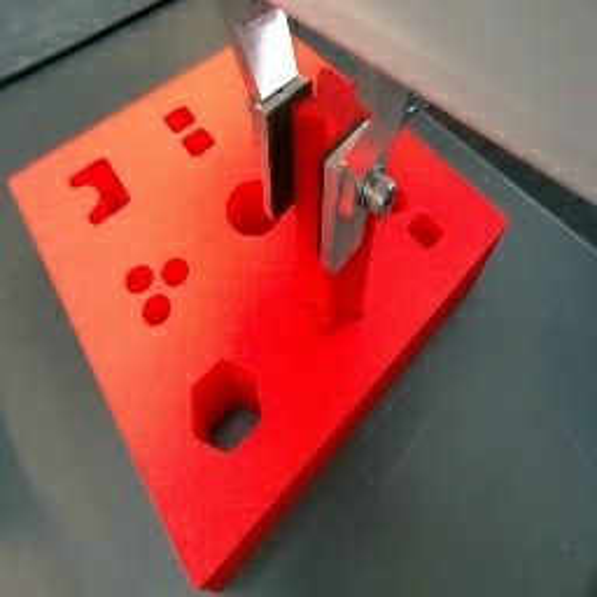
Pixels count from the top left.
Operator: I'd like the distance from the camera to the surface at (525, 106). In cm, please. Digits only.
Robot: 6.3
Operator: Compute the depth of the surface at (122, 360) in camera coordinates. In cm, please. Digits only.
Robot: 18.4
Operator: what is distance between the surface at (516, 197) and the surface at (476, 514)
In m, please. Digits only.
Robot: 0.199
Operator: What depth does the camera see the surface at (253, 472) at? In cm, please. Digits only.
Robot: 16.3
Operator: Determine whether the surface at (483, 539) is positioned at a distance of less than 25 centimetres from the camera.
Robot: yes
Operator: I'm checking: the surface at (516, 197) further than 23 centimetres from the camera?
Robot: yes
